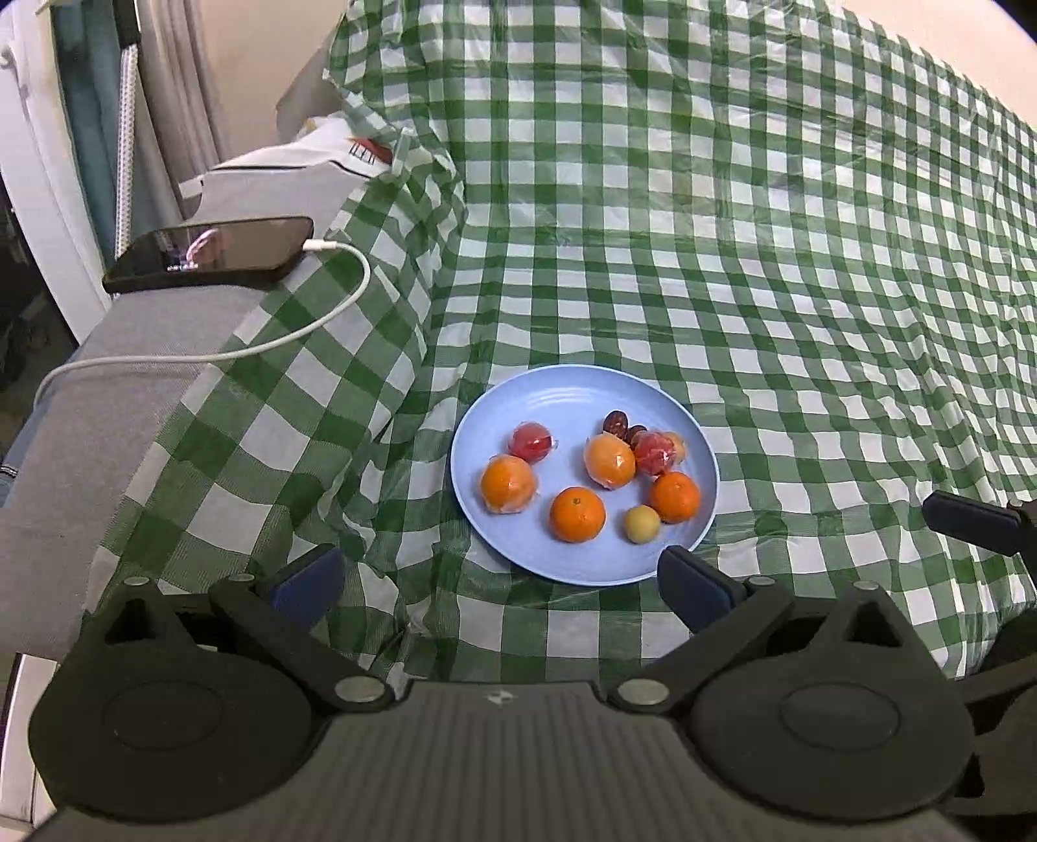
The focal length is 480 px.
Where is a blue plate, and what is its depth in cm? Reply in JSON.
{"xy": [570, 399], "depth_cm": 40.4}
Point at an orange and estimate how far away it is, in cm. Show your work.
Pixel: (577, 510)
Endpoints: (549, 514), (605, 514)
Span in the image = 605 - 549 = 56 px
True span ≈ 3.8 cm
Distance = focal length · true span / span in the image = 480 · 3.8 / 56 = 32.6 cm
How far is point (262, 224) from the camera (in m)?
0.301
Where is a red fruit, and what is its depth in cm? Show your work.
Pixel: (531, 442)
Endpoints: (512, 433), (550, 451)
Span in the image = √((550 - 512)² + (451 - 433)²) = 42 px
True span ≈ 3.1 cm
Distance = focal length · true span / span in the image = 480 · 3.1 / 42 = 35.4 cm
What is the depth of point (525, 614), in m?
0.288
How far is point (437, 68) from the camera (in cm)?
48.8
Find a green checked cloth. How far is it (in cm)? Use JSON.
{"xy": [765, 212], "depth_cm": 55.5}
